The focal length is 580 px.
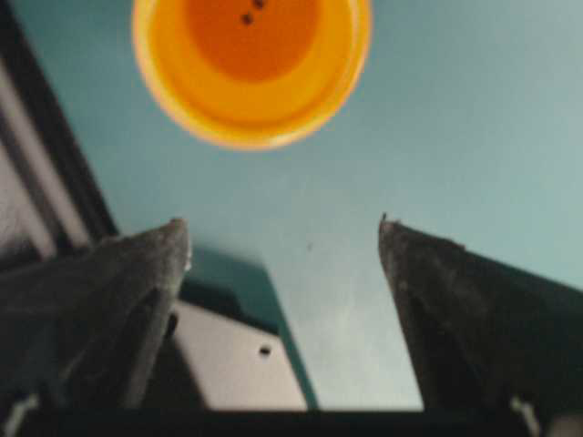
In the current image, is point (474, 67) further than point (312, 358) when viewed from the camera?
No

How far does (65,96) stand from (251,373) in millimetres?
130

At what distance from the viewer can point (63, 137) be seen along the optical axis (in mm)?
212

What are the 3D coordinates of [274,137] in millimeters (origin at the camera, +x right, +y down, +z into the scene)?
(-2, -22, 163)

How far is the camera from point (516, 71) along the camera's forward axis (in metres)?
0.223

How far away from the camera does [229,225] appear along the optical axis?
23.6 centimetres

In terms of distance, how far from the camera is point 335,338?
260mm

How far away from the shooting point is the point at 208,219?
0.769ft

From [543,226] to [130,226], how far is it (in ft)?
0.569

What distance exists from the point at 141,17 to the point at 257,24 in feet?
0.216

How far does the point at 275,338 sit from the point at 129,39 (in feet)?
0.412

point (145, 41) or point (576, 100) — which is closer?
point (145, 41)

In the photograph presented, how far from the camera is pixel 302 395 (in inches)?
10.56

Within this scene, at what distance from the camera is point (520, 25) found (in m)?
0.217

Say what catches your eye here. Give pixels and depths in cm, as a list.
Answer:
- cup (250, 64): 20.4 cm

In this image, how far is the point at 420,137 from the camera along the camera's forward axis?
0.229m

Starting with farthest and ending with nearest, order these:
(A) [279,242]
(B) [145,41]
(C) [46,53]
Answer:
(A) [279,242], (C) [46,53], (B) [145,41]

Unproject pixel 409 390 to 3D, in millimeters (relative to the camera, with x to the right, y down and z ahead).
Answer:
(61, 83, 274)
